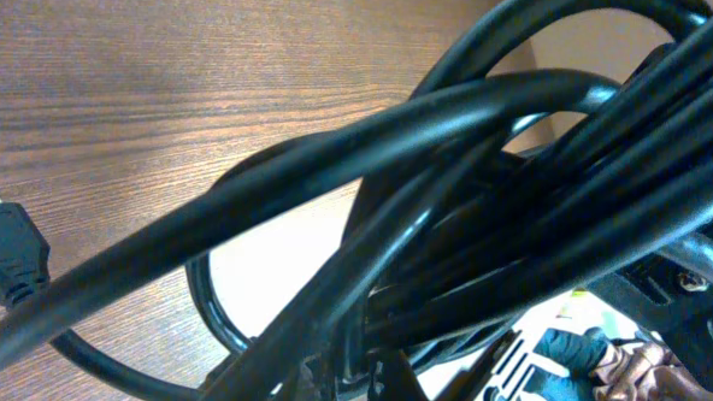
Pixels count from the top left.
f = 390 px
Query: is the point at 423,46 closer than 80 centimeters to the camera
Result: Yes
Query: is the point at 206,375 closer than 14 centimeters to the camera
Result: No
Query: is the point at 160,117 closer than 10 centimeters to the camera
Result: No
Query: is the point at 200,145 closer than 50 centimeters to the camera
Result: Yes
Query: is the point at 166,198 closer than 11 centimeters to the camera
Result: No
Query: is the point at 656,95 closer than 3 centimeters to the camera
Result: No
